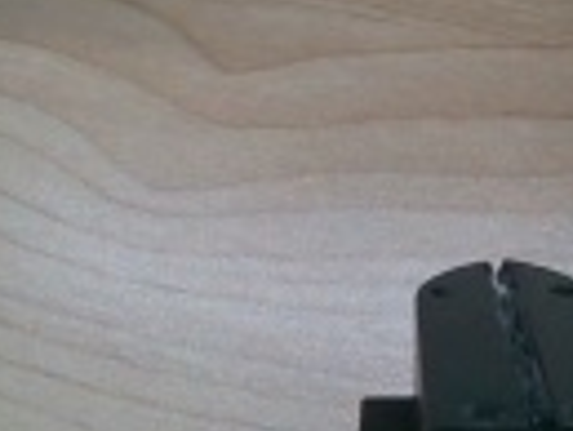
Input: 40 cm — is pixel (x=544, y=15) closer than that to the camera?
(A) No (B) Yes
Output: (B)
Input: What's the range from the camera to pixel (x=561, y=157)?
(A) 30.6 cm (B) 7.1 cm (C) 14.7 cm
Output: (C)
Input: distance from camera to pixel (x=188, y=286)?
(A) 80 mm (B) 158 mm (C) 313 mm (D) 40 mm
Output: (B)
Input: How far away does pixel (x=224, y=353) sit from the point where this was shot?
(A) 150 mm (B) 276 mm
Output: (A)
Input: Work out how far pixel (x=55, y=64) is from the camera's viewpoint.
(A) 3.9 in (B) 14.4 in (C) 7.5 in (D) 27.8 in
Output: (C)
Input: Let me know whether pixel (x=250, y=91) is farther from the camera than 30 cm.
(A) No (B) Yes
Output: (A)
